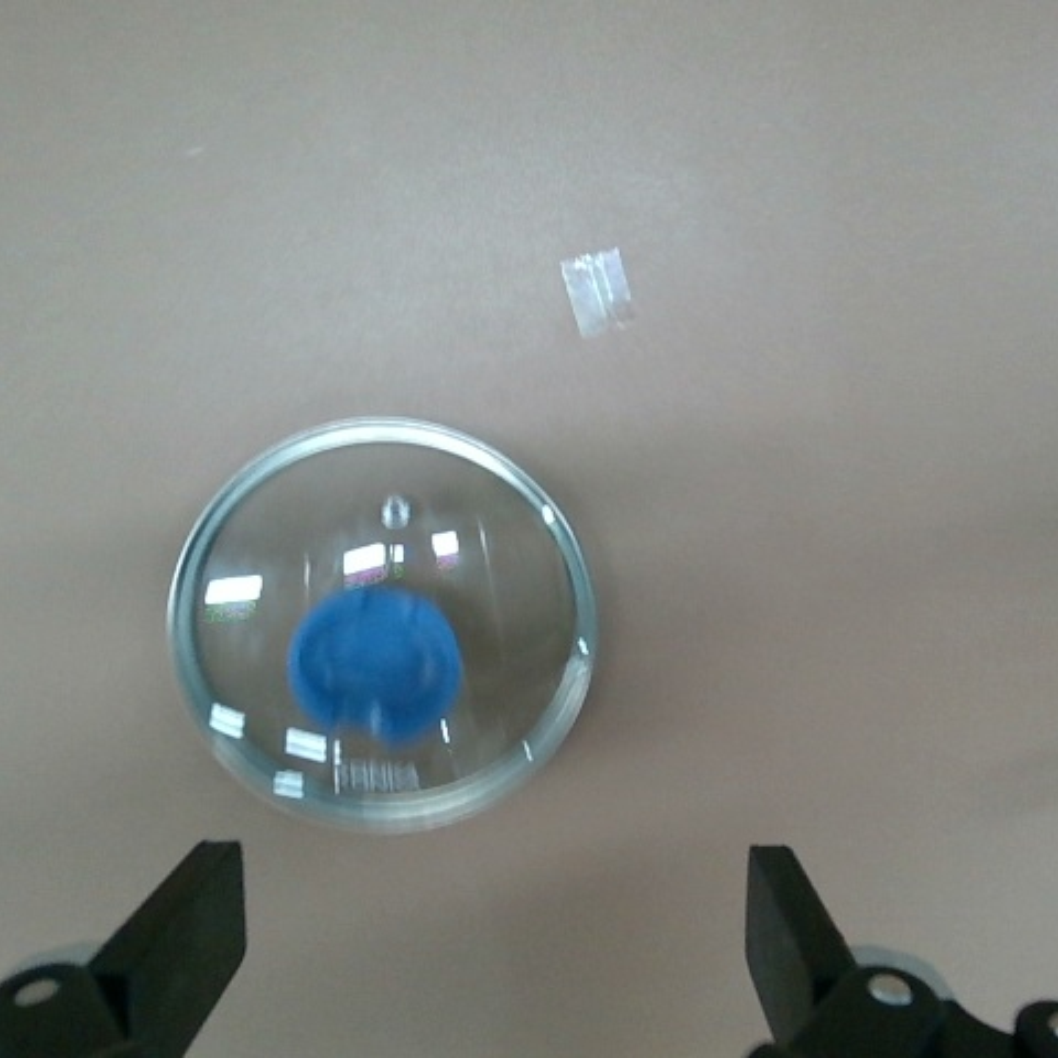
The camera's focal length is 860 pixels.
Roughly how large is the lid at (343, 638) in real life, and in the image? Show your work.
True span ~ 17.1 cm
Edge pixels: (187, 691), (582, 559)
Apparent span = sqrt((582 - 187)**2 + (691 - 559)**2) = 416 px
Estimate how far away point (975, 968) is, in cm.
42.4
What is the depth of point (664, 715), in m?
0.379
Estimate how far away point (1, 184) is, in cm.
31.0
